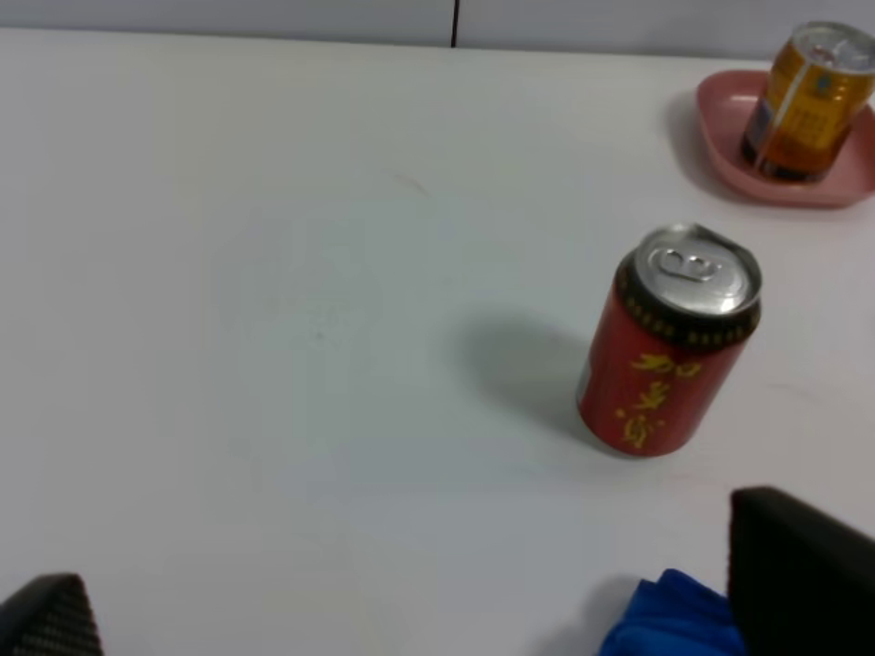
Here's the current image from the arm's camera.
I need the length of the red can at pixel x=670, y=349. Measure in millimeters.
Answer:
Approx. 126 millimeters.
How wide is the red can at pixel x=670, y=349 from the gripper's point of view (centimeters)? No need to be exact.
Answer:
Approx. 6 centimeters.
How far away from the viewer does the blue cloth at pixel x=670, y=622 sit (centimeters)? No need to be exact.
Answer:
Approx. 37 centimeters.
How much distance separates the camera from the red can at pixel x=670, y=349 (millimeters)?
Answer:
Approx. 374 millimeters.
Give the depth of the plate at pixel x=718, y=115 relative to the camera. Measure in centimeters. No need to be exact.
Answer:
Approx. 66 centimeters.
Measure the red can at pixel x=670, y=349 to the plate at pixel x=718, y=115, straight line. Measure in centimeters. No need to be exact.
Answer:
Approx. 36 centimeters.
